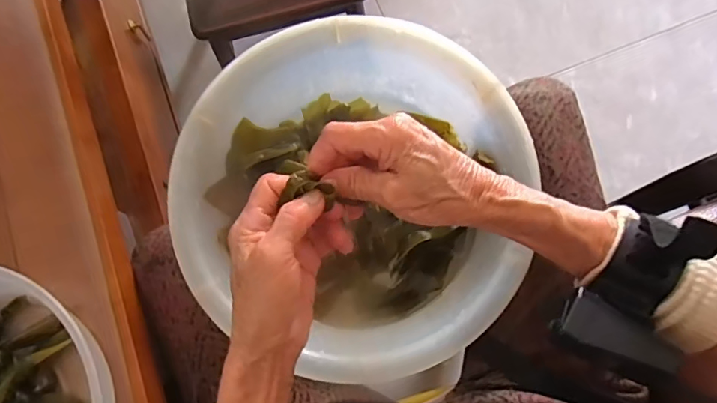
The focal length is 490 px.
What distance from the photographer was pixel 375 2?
102.8 centimetres

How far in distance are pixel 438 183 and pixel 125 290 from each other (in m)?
0.296

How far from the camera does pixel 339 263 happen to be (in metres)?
0.519

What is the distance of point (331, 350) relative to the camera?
1.392 ft

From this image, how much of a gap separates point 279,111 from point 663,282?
0.401 meters

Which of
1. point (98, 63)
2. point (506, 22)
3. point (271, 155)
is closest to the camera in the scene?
point (271, 155)

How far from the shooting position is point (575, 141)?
45.5cm

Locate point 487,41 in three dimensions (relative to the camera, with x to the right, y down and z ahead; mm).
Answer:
(257, -319, 981)

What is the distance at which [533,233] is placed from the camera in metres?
0.308

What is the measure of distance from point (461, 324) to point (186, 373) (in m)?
0.243

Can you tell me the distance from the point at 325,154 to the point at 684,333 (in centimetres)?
24.1

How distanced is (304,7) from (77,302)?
1.706 feet

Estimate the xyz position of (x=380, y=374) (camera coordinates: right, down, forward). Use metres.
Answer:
(0.018, 0.141, 0.403)

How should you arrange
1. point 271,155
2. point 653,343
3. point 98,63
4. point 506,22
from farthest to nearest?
point 506,22 → point 98,63 → point 271,155 → point 653,343

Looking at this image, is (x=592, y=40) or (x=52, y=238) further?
(x=592, y=40)

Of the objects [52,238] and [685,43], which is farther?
[685,43]

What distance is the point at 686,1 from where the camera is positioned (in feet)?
3.409

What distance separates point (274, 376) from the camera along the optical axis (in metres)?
0.306

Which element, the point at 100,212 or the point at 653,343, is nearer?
the point at 653,343

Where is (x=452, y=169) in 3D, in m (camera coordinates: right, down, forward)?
(0.057, -0.020, 0.302)

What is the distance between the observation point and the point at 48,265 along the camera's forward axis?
16.93 inches

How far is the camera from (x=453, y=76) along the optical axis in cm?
46.7

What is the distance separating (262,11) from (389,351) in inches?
22.01
